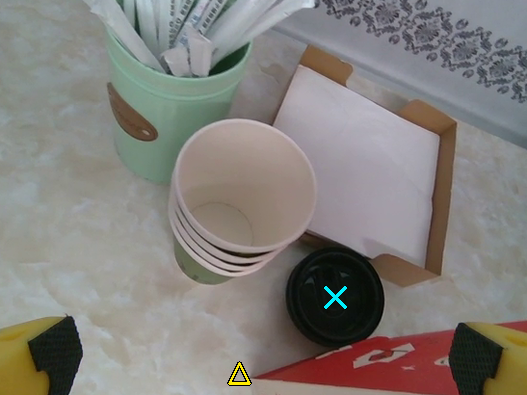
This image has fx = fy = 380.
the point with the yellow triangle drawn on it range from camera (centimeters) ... 33
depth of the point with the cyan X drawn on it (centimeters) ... 36
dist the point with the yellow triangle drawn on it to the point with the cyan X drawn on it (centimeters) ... 11
